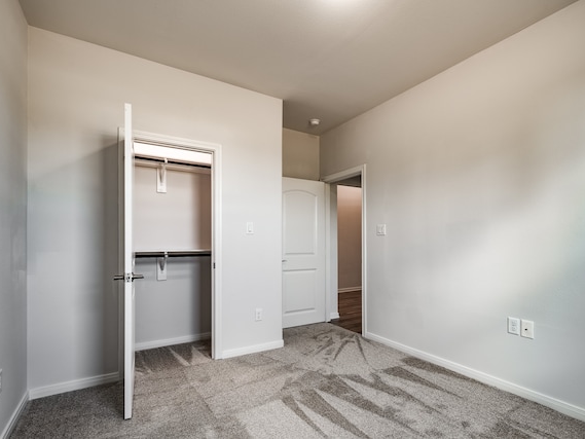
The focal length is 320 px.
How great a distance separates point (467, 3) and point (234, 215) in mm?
2427

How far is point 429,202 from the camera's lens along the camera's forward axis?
2.93 metres

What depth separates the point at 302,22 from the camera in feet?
7.28

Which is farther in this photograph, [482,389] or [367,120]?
[367,120]

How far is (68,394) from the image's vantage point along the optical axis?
7.79 feet

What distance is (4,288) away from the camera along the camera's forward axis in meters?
1.86

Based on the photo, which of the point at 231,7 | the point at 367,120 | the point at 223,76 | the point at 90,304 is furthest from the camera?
the point at 367,120

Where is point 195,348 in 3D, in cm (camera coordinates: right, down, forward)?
(-98, 132, 331)

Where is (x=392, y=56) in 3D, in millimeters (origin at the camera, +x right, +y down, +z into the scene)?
(828, -1350, 2594)

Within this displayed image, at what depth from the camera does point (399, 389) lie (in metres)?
2.33

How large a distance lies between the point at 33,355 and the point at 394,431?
2484 millimetres

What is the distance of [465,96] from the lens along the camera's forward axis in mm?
2644

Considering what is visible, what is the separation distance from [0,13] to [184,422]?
253 centimetres

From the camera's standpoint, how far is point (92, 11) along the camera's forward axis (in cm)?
218

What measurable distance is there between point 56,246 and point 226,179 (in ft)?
4.67

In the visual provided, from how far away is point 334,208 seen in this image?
14.9 ft

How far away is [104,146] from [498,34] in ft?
10.2

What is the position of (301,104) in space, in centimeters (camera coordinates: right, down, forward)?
(11, -130, 359)

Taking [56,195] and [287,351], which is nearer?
[56,195]

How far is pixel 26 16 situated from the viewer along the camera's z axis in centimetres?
227

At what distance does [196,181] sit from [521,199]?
10.2 ft

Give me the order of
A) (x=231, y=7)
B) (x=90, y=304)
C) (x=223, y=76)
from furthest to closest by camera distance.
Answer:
1. (x=223, y=76)
2. (x=90, y=304)
3. (x=231, y=7)

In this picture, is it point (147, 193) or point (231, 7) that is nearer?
point (231, 7)
